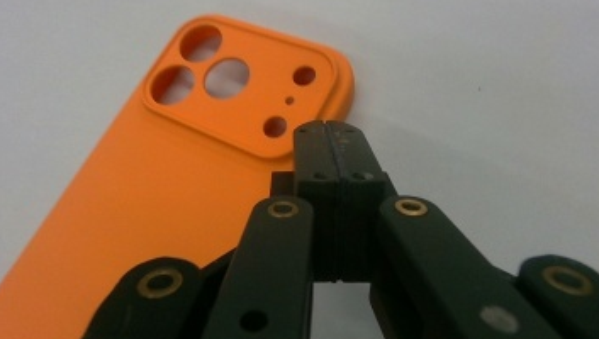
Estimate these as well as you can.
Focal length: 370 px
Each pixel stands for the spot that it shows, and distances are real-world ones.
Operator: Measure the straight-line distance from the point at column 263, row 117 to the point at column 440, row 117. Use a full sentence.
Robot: Between the point at column 263, row 117 and the point at column 440, row 117, the distance is 59 mm.
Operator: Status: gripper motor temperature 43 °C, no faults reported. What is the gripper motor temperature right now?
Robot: The gripper motor temperature is 43 °C.
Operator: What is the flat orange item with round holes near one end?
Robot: A phone case
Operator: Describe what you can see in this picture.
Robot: An orange phone case with several round camera cutouts lies on a plain, pale surface. In front of it is a black two-fingered gripper with brass-coloured rings at its joints. The gripper's fingers are closed together and overlap part of the case in the view.
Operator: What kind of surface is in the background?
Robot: It is a plain, smooth, light grey or white surface.
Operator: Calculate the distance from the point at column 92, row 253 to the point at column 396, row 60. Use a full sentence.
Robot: Between the point at column 92, row 253 and the point at column 396, row 60, the distance is 121 mm.
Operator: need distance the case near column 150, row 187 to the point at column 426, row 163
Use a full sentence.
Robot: The Euclidean distance from the case near column 150, row 187 to the point at column 426, row 163 measures 90 mm.
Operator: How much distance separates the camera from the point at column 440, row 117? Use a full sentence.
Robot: The distance from the camera to the point at column 440, row 117 is 122 mm.
